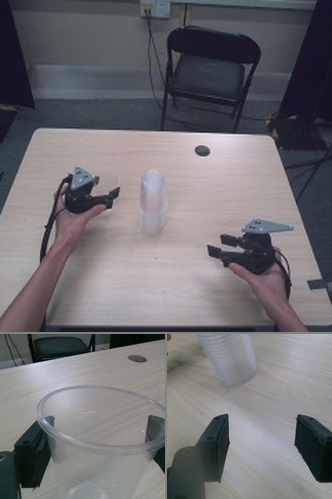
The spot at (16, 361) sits 120.6 centimeters from the camera.
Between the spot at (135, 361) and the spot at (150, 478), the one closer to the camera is the spot at (150, 478).
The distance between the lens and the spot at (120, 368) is 32.9 centimeters.
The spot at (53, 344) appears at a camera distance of 105.4 centimeters.
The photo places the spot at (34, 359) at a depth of 96.6 centimeters.
